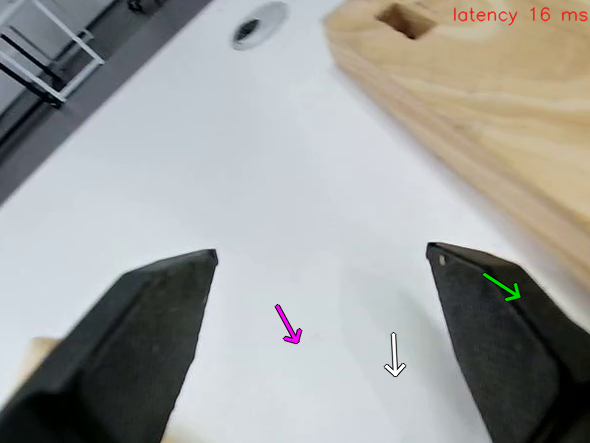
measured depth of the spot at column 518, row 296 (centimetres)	6
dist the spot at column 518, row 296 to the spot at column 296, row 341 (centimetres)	10
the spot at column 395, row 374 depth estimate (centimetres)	11
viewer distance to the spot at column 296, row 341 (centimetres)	13
